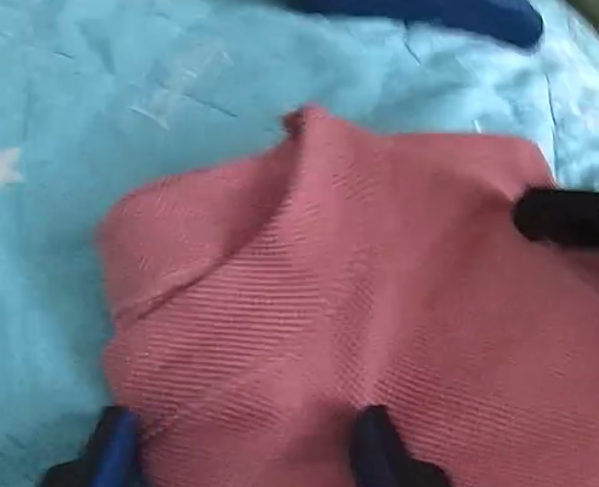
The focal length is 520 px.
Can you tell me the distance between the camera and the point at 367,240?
150 mm

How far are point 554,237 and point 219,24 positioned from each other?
0.586 ft

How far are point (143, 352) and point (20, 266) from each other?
0.156 ft

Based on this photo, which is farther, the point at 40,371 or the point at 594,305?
the point at 594,305

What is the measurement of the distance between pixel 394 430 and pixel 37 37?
0.225 meters

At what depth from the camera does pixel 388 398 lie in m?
0.127

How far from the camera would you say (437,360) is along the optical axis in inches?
5.42

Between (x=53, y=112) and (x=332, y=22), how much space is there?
0.153 meters

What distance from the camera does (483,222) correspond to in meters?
0.173

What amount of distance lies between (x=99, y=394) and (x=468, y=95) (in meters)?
0.213

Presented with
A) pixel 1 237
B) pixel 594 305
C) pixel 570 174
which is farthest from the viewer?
pixel 570 174

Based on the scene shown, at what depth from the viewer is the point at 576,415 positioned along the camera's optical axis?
130 millimetres

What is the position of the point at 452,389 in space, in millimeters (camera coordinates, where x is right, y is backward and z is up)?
(41, -132, -38)

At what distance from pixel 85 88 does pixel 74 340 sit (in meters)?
0.115

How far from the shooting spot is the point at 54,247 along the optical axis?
0.136 metres

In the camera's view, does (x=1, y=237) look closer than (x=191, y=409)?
No

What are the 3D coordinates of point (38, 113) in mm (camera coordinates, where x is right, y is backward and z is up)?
(-95, -175, 51)

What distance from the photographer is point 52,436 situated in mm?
102

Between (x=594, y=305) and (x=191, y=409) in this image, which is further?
(x=594, y=305)

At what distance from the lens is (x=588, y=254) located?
0.551 feet

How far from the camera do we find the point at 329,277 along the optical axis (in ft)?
0.449

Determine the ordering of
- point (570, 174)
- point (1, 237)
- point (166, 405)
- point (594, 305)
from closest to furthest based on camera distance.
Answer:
point (166, 405) < point (1, 237) < point (594, 305) < point (570, 174)

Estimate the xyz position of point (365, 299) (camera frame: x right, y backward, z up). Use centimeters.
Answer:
(1.8, -14.0, -1.5)
